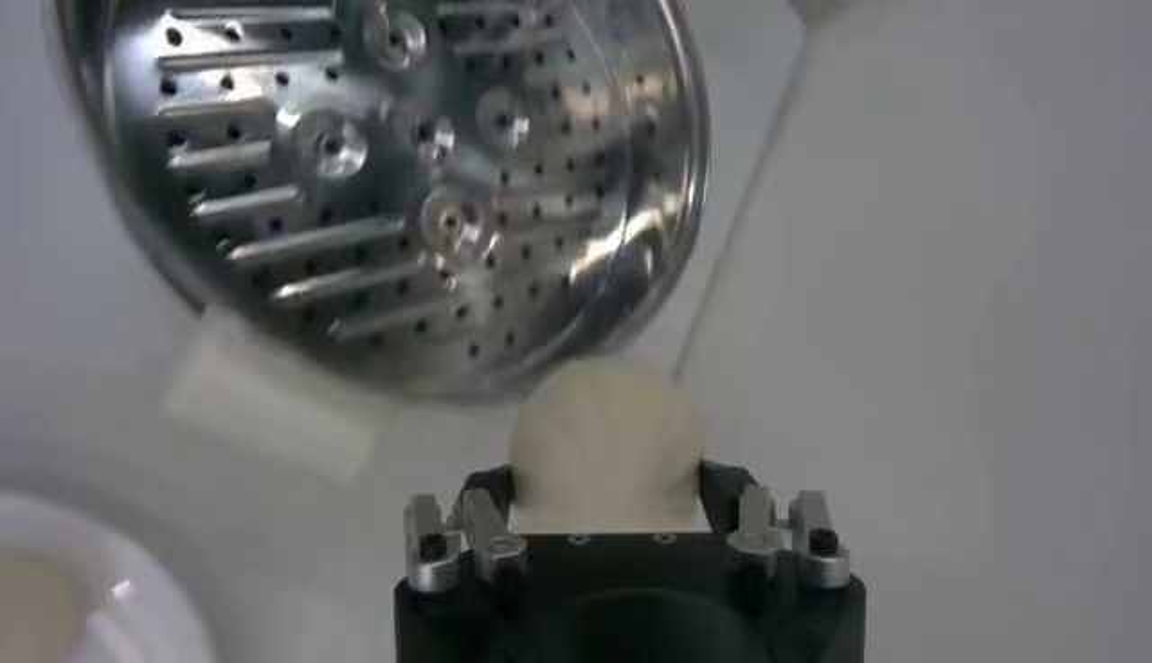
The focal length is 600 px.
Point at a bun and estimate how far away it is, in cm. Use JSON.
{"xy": [605, 444], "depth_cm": 22.6}
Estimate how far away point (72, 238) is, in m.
0.363
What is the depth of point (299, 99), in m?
0.298
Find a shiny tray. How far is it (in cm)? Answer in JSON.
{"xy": [387, 172], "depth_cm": 32.2}
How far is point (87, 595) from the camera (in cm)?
34.8
